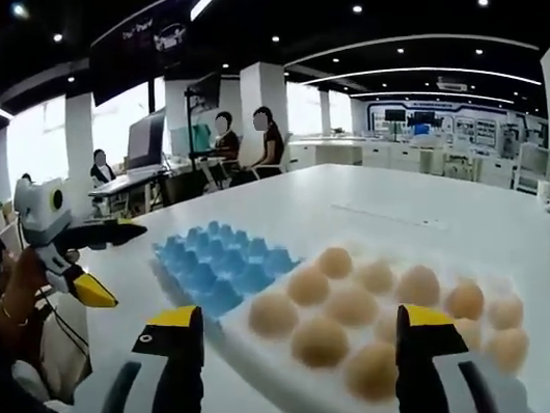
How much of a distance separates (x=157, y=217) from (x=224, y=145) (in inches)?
88.65

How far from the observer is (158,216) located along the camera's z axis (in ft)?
2.074

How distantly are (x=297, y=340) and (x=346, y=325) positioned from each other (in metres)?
0.045

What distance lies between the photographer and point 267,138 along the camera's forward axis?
236.7 cm

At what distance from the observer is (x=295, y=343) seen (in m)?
0.150

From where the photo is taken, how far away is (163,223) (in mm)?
563

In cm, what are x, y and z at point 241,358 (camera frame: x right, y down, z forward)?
(-3.7, 14.5, 17.3)

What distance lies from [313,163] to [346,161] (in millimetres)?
760

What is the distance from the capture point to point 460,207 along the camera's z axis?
44.1cm

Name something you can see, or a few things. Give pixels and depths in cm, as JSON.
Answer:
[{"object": "white desk", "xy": [379, 214], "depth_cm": 47.1}, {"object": "white tray", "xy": [275, 364], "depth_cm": 13.8}, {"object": "eggs", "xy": [351, 305], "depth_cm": 16.9}]

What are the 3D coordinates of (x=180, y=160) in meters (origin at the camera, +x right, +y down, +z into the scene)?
(-1.204, -0.573, 2.539)

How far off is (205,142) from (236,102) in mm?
3933

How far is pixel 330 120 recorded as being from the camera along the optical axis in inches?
234.74

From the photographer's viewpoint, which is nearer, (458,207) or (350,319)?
(350,319)

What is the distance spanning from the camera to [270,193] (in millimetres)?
737

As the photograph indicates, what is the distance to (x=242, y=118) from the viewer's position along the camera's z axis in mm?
4896

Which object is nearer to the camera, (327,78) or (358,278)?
(358,278)

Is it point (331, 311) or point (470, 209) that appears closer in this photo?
point (331, 311)
